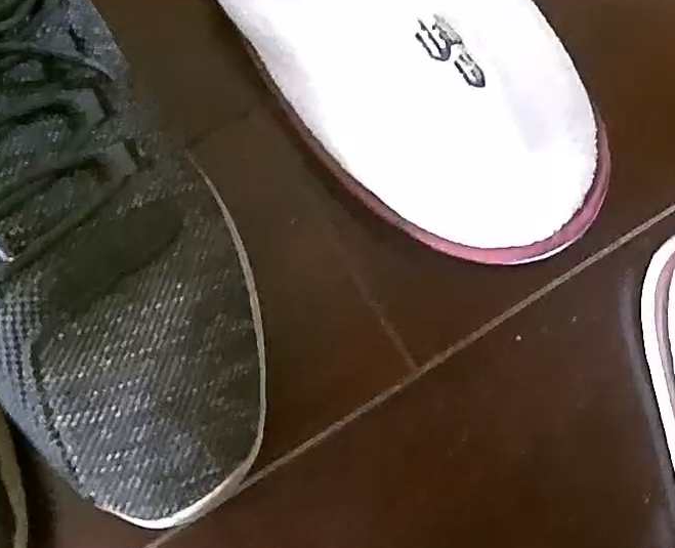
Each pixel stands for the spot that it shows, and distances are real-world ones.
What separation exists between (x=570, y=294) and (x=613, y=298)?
0.019 metres

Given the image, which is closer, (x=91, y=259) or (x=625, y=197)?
(x=91, y=259)

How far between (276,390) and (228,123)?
0.107m

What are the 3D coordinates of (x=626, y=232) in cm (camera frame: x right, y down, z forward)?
(12.0, -2.1, 30.8)

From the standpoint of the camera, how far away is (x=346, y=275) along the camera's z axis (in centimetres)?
29.0

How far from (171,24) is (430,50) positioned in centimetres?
11.3

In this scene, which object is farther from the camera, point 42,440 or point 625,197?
point 625,197

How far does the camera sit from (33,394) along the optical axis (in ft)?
0.718

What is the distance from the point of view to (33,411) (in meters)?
0.220

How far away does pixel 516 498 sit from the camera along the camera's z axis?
10.88 inches

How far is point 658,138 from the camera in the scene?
1.051ft

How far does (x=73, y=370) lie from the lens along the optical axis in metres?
0.223

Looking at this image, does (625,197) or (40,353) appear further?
(625,197)

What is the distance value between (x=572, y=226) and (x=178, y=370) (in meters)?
0.151

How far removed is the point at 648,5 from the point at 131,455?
30.5cm

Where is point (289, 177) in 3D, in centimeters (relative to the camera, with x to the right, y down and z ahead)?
(-1.8, -3.8, 29.7)

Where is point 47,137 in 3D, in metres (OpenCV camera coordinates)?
(-0.087, -0.044, 0.220)

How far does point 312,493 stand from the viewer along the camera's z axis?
269 millimetres

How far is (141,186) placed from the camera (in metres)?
0.239

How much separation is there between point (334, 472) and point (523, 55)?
0.170 metres

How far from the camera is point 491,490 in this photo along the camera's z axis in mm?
276
